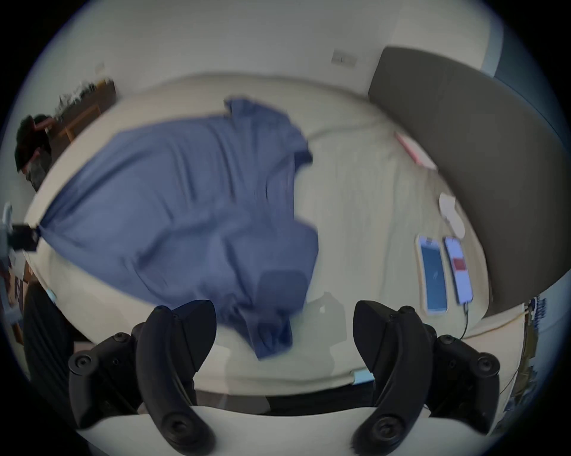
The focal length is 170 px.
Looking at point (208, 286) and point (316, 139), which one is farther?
point (316, 139)

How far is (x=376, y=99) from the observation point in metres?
0.81

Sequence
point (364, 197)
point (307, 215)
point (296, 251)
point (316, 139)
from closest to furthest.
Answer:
point (296, 251) → point (307, 215) → point (364, 197) → point (316, 139)

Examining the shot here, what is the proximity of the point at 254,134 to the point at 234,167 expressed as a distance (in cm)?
12.8

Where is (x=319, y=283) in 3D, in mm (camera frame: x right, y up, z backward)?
(43, -70, -203)

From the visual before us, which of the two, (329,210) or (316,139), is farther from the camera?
(316,139)

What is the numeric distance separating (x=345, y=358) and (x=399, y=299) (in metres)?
0.12

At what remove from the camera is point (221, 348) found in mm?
147

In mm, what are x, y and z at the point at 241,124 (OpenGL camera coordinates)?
(-112, 268, -373)

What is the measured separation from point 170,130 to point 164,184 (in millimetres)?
233

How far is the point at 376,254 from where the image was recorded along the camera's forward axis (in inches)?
9.21

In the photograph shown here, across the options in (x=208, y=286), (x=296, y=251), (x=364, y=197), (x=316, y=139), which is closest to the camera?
(x=208, y=286)

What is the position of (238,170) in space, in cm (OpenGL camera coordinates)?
(-8.2, 10.2, -28.0)

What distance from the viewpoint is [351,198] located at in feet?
0.93

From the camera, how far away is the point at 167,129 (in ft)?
1.12

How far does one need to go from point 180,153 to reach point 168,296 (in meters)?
0.28

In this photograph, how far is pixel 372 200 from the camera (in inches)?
11.50

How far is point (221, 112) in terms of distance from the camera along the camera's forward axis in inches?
16.18

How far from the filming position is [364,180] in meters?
0.32

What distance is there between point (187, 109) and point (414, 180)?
74.5 cm

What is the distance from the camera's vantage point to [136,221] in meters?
0.20

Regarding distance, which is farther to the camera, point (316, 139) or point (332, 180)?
point (316, 139)

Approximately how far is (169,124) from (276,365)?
23.82 inches
